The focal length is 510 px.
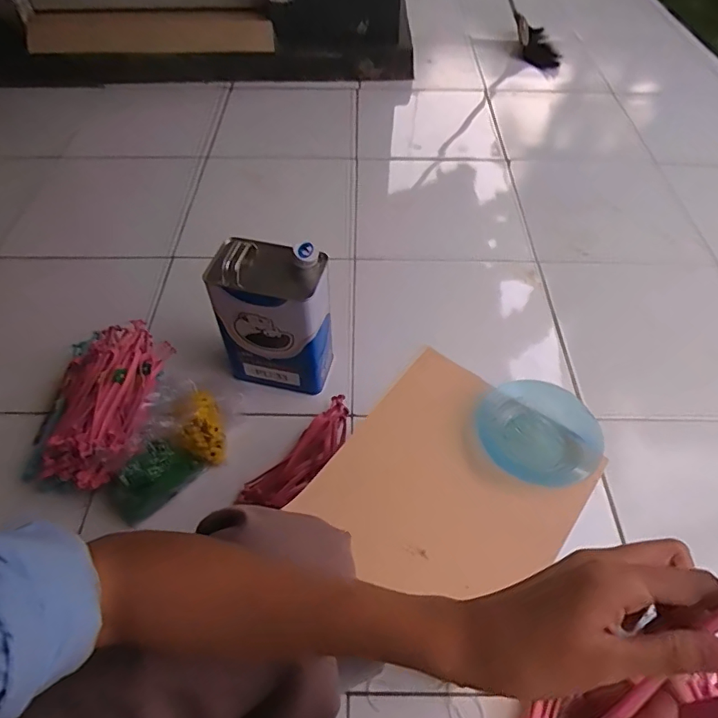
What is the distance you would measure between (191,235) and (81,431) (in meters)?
0.587

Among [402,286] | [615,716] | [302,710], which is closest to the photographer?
[615,716]

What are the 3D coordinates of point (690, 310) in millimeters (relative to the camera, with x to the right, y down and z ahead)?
(651, -95, 1001)

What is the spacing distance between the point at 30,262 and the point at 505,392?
99.2 cm

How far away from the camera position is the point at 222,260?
2.411 ft

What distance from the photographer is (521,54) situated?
1.609 meters

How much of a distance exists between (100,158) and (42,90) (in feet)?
1.056

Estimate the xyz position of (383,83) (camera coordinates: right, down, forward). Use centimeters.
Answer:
(7.3, -81.9, 151.9)

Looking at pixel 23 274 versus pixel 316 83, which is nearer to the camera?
pixel 23 274

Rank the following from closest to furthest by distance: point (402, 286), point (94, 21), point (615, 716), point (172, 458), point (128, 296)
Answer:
point (615, 716)
point (172, 458)
point (402, 286)
point (128, 296)
point (94, 21)

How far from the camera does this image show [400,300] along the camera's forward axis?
100.2cm

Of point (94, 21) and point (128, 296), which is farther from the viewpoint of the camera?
point (94, 21)

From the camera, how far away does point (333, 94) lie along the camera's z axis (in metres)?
1.421

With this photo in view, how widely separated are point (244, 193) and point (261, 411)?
23.69 inches

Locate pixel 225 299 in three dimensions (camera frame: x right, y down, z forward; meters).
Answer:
(-0.192, -0.086, 0.733)

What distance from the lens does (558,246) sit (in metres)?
1.137

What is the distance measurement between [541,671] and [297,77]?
1.563 metres

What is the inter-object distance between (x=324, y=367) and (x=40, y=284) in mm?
669

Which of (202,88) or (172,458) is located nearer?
(172,458)

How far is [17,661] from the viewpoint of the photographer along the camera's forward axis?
0.218 meters

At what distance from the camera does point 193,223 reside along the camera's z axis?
117.9 centimetres

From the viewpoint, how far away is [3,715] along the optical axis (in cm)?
22.3

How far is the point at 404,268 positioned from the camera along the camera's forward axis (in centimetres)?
102.6
